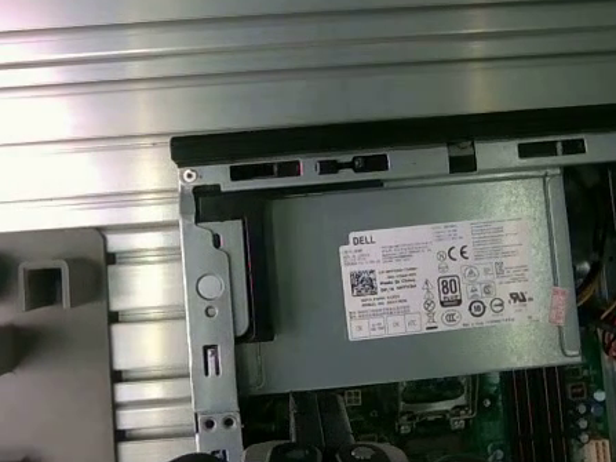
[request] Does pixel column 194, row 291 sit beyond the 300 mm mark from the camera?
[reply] No
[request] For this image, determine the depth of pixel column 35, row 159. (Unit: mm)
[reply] That's 364 mm.
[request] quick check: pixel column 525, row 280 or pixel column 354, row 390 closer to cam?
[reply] I'd say pixel column 525, row 280.
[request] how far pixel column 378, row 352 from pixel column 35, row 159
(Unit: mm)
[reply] About 278 mm, straight-line.
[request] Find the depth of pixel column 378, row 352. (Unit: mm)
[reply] 218 mm from the camera.
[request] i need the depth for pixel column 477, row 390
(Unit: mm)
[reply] 361 mm or so.
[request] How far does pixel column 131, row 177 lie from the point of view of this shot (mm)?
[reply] About 368 mm from the camera.
